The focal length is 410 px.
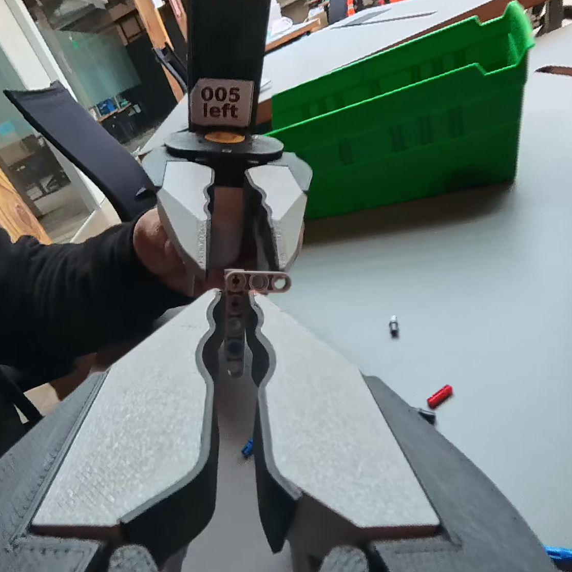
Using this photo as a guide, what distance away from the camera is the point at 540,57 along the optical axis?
67.5cm

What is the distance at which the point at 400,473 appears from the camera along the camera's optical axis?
0.072m

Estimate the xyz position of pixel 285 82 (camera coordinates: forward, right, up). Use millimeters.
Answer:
(854, -13, 380)

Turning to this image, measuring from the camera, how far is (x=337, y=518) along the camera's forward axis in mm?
63

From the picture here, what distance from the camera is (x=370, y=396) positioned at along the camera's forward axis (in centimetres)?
9.0

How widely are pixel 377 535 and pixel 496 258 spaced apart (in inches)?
11.53

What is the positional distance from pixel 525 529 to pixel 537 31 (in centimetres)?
90.8

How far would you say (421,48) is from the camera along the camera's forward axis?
0.530 m

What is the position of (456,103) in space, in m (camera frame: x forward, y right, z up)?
(0.369, 0.130, 0.140)

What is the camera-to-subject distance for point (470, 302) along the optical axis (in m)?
0.287

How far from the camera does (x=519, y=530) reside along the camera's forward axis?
0.213ft

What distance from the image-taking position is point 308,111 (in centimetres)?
60.1

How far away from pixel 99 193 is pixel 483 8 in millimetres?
4447

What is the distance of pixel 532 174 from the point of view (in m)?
0.400

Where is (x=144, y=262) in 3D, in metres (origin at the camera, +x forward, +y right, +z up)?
(0.331, -0.119, 0.017)
